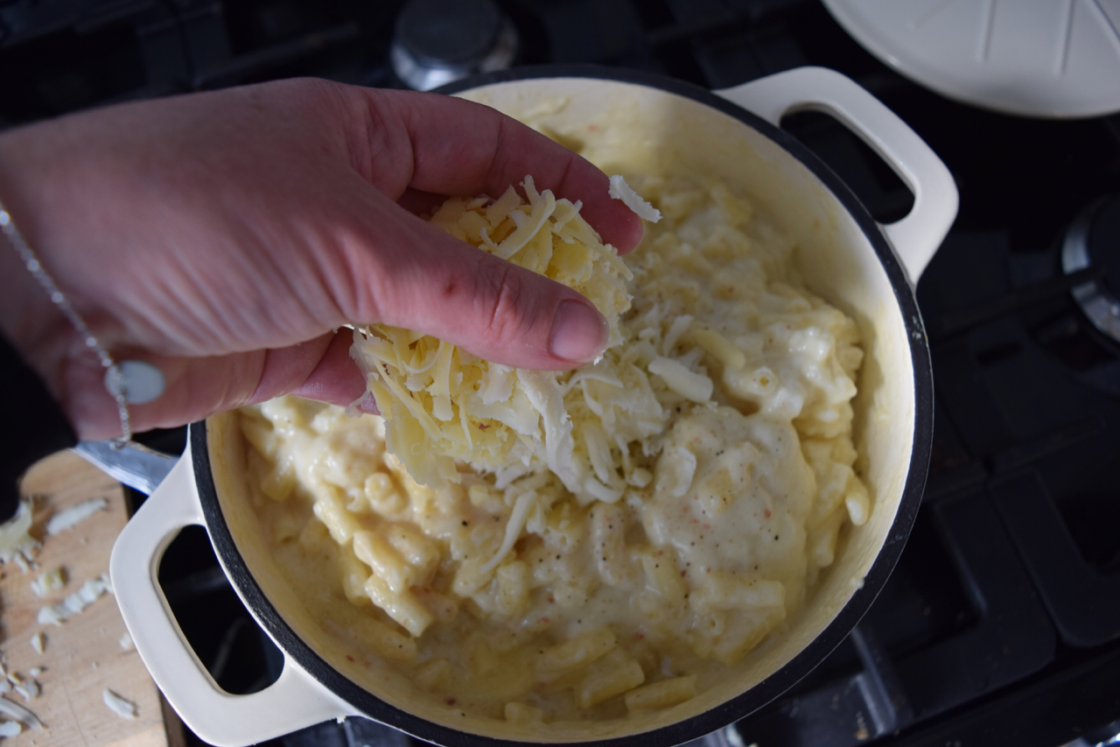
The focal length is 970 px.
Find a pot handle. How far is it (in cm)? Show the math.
Pixel: (178, 653)
Opposite edges: (129, 520), (266, 738)
Apparent size = sqrt((266 - 129)**2 + (738 - 520)**2) = 257 px
True size ~ 8.5 cm
Distance from the camera = focal length * true size / apparent size = 970 * 8.5 / 257 = 32.1 cm
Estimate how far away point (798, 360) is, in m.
0.366
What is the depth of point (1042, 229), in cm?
44.3
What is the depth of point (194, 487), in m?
0.335
